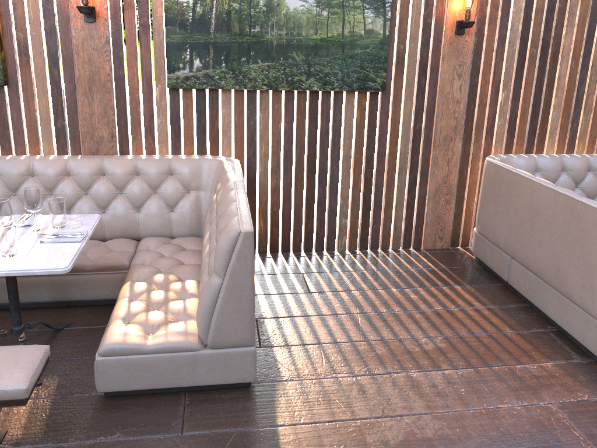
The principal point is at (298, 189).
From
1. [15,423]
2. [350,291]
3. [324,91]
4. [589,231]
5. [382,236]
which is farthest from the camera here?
[382,236]

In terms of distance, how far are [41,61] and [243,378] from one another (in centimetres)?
263

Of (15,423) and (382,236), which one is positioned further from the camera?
(382,236)

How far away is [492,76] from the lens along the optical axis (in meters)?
4.17

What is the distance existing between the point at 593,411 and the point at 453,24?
280cm

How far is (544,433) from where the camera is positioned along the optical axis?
236 cm

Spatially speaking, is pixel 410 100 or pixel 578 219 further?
pixel 410 100

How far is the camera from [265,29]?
3742 mm

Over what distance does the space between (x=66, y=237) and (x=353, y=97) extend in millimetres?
2334

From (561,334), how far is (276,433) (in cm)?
196

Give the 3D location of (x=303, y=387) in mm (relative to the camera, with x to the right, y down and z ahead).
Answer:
(25, 1012, 2632)

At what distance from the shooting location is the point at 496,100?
4.23 metres

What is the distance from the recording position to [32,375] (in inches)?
81.7

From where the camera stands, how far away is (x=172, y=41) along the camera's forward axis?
3669 millimetres

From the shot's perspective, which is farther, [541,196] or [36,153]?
[36,153]

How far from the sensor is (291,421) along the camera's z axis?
2394mm

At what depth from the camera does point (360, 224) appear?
438 centimetres

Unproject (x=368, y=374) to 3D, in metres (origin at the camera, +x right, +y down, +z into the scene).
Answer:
(0.37, 0.99, 2.76)

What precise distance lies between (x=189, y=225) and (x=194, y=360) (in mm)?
1426

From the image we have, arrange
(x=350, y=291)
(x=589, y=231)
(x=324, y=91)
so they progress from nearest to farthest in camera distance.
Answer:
(x=589, y=231), (x=350, y=291), (x=324, y=91)

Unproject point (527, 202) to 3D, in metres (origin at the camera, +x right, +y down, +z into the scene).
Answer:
(1.56, 0.09, 3.52)

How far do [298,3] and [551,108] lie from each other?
7.59ft

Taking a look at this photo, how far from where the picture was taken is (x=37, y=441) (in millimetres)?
2228
